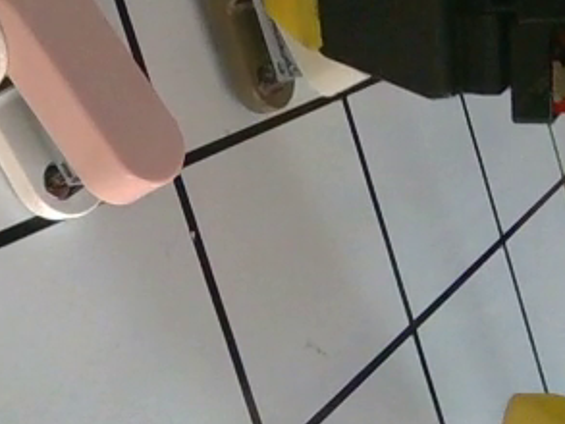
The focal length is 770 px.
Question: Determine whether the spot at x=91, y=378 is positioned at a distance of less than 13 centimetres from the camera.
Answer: No

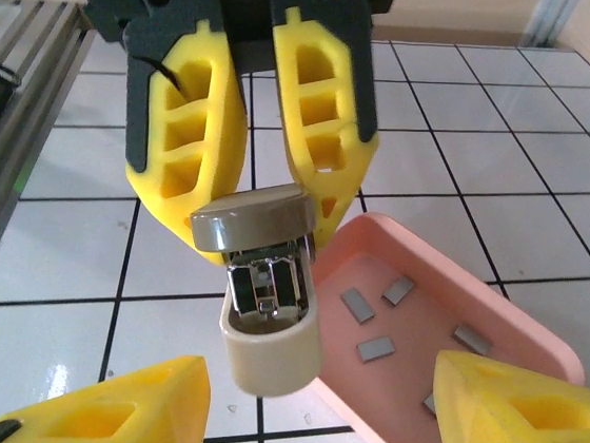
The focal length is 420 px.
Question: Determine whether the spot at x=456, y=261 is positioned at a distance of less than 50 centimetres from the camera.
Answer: Yes

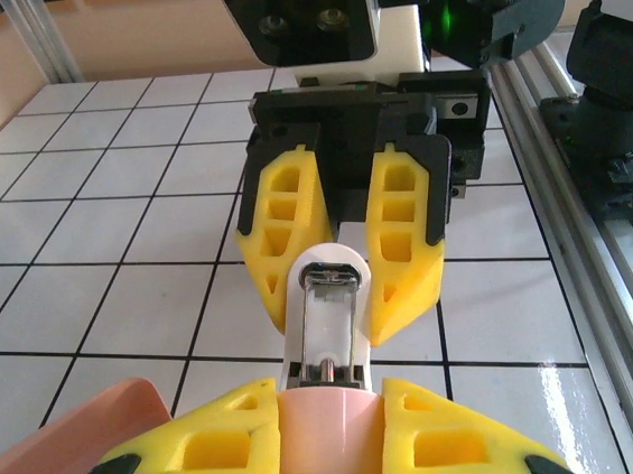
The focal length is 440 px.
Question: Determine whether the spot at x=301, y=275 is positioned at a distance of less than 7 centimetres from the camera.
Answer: No

